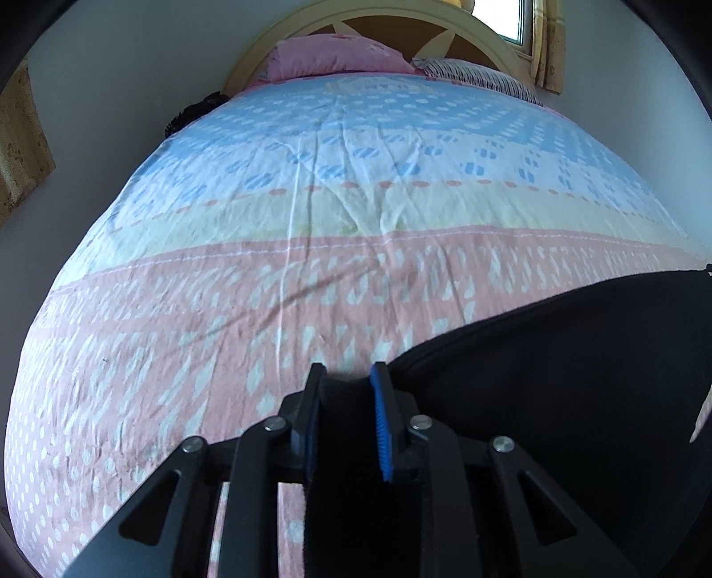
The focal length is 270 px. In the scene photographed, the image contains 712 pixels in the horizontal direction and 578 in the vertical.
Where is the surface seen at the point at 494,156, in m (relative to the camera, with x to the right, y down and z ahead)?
(0.182, -0.184, 0.266)

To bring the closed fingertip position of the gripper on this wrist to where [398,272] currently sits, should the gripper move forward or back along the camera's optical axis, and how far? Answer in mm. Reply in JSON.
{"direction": "forward", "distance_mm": 26}

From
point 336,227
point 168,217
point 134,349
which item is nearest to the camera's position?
point 134,349

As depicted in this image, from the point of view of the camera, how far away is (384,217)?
0.189 metres

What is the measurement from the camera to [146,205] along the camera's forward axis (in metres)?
0.233

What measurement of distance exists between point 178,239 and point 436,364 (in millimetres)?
208

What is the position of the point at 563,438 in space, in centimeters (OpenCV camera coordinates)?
(10.0, 6.2, 8.4)

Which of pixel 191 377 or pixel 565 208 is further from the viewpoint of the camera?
pixel 565 208

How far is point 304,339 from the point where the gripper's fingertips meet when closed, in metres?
0.028

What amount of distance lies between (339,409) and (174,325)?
0.110m

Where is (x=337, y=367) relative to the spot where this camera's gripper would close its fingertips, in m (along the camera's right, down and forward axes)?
(-0.005, -0.006, -0.007)

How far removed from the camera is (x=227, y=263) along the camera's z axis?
16.6cm

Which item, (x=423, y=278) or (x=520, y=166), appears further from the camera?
(x=520, y=166)

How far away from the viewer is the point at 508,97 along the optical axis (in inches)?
29.39

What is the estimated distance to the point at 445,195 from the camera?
207 millimetres

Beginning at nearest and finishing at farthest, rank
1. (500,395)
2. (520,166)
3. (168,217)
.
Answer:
(500,395)
(168,217)
(520,166)

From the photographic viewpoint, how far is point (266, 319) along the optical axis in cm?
14.0

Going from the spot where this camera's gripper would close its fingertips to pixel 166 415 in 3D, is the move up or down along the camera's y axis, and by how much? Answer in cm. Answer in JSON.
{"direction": "down", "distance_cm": 2.1}

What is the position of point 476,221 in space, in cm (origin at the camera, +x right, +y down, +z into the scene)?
(9.9, -6.3, 18.5)

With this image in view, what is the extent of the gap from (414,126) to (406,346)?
1.139ft

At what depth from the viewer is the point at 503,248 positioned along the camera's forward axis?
0.168 metres

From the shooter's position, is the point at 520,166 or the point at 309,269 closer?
the point at 309,269

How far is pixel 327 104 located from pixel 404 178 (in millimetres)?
370

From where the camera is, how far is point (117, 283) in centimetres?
16.1

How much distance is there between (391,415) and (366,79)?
0.992 metres

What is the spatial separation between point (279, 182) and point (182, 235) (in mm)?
101

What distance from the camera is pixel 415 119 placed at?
35.1cm
